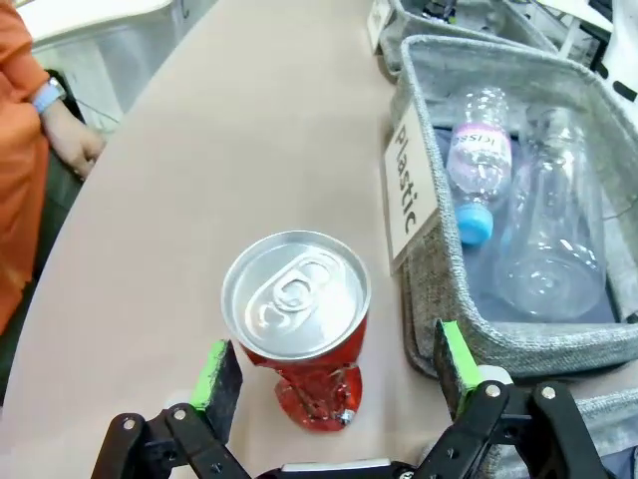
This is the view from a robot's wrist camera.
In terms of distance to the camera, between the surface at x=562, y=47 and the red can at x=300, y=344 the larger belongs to the surface at x=562, y=47.
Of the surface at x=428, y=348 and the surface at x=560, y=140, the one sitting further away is the surface at x=560, y=140.
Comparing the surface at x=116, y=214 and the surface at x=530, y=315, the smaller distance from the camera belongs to the surface at x=530, y=315.
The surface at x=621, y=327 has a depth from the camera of 14 cm.
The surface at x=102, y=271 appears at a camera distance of 26 cm.
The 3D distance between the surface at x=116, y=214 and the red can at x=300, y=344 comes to 26 cm.
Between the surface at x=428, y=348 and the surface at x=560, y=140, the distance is 22 cm.
